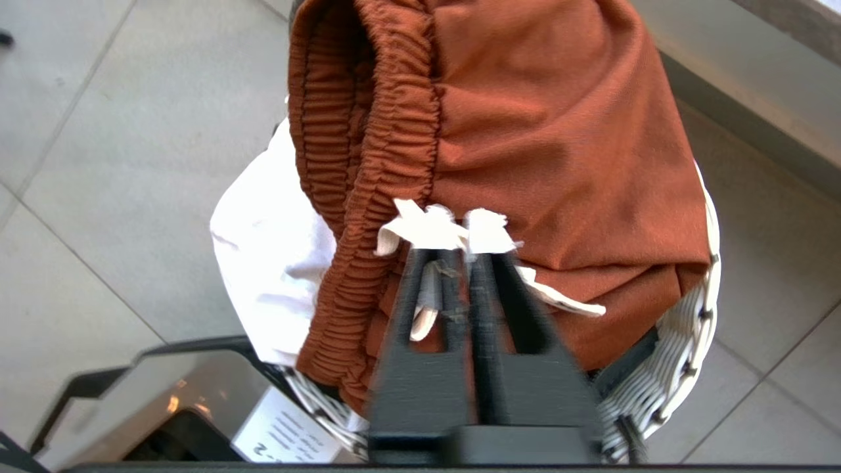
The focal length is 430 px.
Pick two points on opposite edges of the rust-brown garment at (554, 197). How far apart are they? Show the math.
Actual span ≈ 21.3 cm
Opposite edges: (314, 206), (701, 193)
Span in pixels = √((701 − 314)² + (206 − 193)²) = 387 px
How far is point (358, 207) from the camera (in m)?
0.19
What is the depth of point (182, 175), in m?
0.78
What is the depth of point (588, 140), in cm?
20.0
